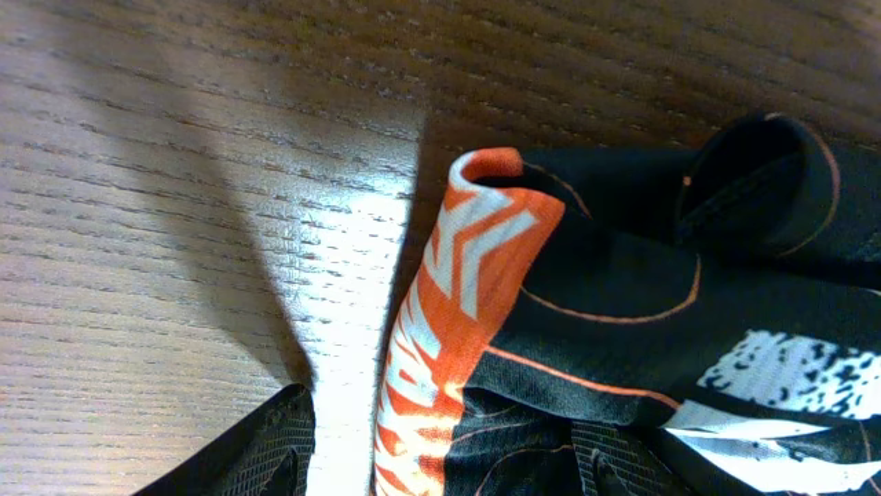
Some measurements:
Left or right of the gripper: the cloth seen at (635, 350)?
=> right
